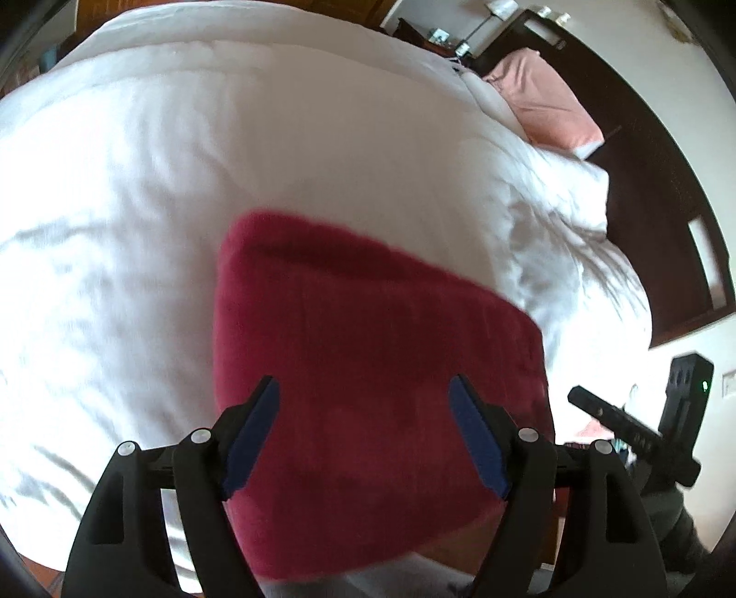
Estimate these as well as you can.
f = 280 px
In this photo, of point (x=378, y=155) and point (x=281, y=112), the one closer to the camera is point (x=281, y=112).
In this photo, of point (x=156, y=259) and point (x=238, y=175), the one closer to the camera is point (x=156, y=259).
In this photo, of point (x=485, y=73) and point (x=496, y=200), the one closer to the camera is point (x=496, y=200).
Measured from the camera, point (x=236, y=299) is seven inches away.
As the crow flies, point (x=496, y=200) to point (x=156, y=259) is twenty inches.
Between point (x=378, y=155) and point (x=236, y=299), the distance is ten inches.
